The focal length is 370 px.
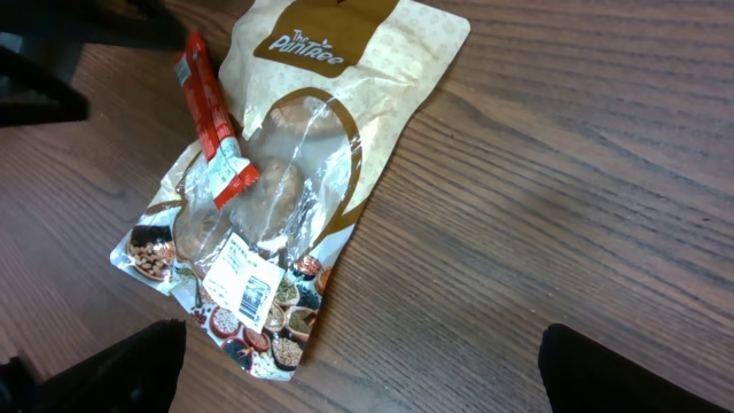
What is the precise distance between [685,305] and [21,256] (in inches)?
20.70

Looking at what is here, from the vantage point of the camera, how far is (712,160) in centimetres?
14.8

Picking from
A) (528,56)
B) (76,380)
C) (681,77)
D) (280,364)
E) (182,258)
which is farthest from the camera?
(182,258)

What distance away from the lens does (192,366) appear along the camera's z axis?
261 mm

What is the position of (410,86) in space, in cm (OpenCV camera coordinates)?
(2.3, -6.0, 18.8)

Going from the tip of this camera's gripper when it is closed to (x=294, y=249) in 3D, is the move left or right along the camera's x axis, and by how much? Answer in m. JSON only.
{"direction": "left", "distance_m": 0.038}

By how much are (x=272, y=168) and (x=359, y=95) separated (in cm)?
6.3

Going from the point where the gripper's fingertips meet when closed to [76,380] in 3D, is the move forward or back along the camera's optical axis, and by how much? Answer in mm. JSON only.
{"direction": "back", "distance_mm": 32}

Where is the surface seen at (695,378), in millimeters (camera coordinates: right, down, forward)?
(130, 68, 145)

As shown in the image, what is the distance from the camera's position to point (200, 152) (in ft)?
0.810

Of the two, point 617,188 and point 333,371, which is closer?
point 617,188

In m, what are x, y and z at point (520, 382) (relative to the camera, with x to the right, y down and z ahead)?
(0.072, 0.082, 0.171)

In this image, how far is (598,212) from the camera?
163 millimetres

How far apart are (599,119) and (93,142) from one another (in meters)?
0.390

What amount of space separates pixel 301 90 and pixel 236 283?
0.114 metres

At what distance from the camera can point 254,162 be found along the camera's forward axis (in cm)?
21.6

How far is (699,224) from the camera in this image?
0.148 meters

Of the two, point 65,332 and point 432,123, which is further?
point 65,332

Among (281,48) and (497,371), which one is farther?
(281,48)

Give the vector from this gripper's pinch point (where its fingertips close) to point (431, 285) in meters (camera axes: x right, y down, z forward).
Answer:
(0.035, 0.007, 0.098)

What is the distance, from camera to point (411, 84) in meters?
0.188

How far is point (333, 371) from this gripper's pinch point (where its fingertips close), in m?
0.134

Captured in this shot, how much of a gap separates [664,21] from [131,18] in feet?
0.755

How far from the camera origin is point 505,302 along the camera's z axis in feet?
0.580

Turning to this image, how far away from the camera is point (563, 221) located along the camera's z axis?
169 mm

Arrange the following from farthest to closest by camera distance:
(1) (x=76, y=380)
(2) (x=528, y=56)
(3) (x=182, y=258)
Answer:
(3) (x=182, y=258)
(2) (x=528, y=56)
(1) (x=76, y=380)

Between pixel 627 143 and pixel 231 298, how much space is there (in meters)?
0.214
